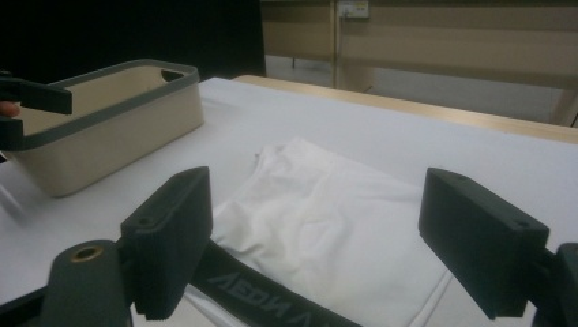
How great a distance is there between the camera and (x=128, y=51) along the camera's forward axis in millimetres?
1159

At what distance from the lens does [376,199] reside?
318 millimetres

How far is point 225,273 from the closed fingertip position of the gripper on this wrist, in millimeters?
164

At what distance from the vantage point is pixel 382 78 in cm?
255.6

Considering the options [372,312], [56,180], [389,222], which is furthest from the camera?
[56,180]

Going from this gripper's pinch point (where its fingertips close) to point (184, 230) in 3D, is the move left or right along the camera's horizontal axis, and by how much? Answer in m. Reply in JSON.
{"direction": "left", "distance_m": 0.036}

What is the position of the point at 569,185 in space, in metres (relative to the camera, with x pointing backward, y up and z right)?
(-0.311, -0.024, 0.296)

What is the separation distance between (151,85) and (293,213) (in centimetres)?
43.0

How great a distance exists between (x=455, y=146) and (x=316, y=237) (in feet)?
0.79

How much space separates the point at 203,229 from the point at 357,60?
1887 millimetres

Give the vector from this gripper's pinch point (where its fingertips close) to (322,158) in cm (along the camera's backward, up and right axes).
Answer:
(-27.3, 1.3, 3.5)

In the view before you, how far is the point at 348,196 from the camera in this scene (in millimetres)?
324

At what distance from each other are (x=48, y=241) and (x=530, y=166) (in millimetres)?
537

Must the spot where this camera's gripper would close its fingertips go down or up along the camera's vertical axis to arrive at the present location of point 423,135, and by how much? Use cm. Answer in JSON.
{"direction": "up", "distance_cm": 4.6}

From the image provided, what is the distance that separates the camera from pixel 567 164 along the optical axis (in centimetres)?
34.0

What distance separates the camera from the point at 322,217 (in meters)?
0.30

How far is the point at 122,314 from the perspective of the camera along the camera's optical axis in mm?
47

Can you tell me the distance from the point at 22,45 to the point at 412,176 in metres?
1.30

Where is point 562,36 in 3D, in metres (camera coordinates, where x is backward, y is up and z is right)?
(-1.226, 0.529, 1.136)

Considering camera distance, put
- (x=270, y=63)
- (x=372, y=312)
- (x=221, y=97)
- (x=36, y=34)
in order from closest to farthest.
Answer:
(x=372, y=312)
(x=221, y=97)
(x=36, y=34)
(x=270, y=63)

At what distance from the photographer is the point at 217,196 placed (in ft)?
1.13

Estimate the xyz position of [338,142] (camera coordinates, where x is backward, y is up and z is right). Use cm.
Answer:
(-42.2, 3.0, 7.1)

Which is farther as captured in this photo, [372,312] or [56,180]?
[56,180]

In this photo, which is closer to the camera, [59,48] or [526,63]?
[59,48]

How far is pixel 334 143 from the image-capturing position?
1.374ft

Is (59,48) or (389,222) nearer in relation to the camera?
(389,222)

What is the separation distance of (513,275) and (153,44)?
1.38 metres
